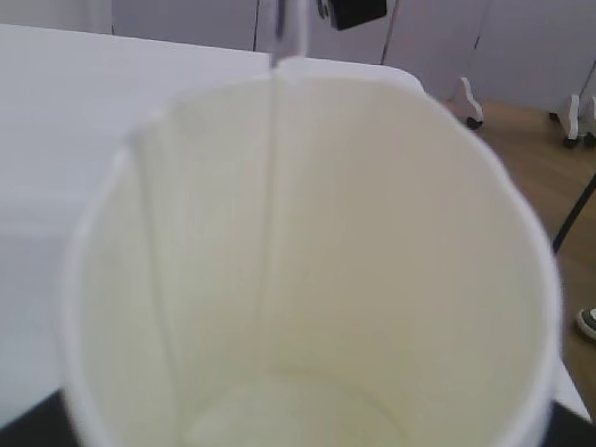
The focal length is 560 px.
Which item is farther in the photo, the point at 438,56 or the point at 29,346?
the point at 438,56

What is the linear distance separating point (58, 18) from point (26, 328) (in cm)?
112.4

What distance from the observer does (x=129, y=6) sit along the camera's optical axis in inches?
57.16

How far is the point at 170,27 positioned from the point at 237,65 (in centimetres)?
114.8

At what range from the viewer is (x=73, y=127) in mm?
362

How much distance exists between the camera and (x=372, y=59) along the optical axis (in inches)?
68.61

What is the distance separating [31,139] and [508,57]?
1.834 meters

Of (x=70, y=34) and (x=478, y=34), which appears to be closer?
(x=70, y=34)

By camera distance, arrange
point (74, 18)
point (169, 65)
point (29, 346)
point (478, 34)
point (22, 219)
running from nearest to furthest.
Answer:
point (29, 346)
point (22, 219)
point (169, 65)
point (74, 18)
point (478, 34)

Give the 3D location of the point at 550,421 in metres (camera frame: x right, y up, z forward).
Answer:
(0.033, -0.026, 0.077)

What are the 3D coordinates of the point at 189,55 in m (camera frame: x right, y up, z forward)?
(-0.093, 0.145, 0.477)

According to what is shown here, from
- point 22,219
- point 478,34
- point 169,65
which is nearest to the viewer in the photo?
point 22,219

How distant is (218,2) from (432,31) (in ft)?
2.273

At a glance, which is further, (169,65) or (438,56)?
(438,56)

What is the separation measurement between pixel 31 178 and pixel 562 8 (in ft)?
6.226

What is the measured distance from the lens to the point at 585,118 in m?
2.095

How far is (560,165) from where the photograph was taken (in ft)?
6.284

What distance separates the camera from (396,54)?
1.781 meters

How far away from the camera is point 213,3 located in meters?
1.480

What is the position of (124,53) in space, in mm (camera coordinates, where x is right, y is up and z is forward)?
(-146, 143, 464)

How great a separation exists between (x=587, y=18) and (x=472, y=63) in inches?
15.20

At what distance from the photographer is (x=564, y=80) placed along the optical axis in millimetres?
1982

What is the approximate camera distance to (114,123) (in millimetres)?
372
